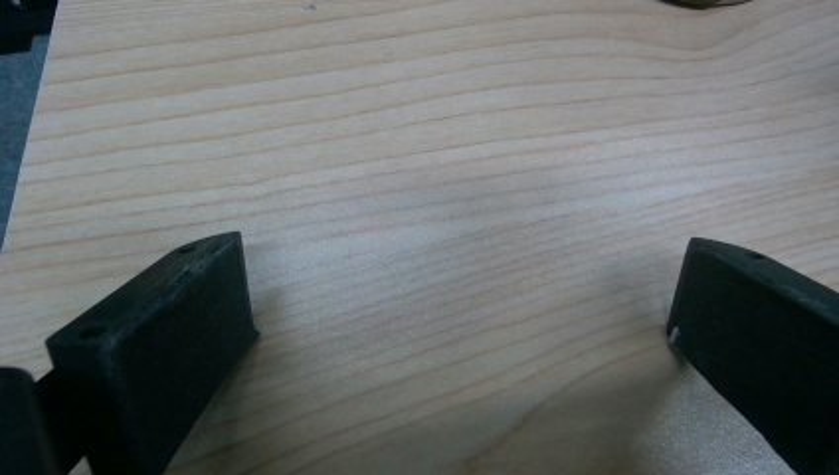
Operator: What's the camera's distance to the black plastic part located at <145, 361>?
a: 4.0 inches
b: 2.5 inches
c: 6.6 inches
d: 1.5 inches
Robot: b
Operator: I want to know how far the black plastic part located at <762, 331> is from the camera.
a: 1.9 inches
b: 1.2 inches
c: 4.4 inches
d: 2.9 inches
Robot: d
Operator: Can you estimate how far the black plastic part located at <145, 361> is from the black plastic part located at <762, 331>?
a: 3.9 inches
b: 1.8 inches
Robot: a
